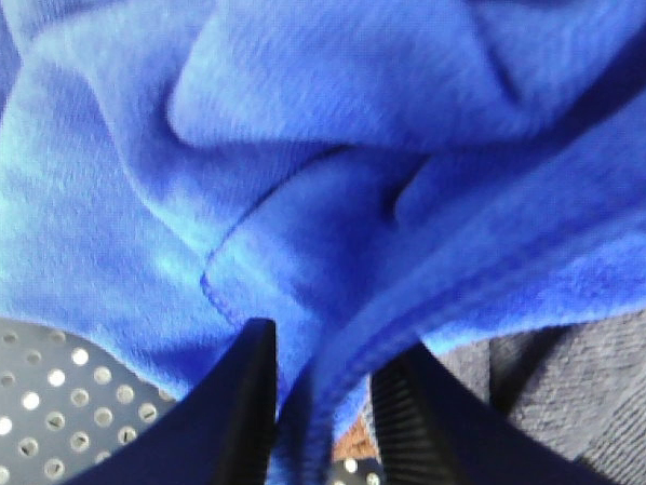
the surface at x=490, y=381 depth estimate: 14.9 centimeters.
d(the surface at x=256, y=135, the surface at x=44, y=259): 9.4 centimeters.
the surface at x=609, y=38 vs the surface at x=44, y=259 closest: The surface at x=609, y=38.
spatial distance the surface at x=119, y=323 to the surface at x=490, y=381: 11.9 centimeters.
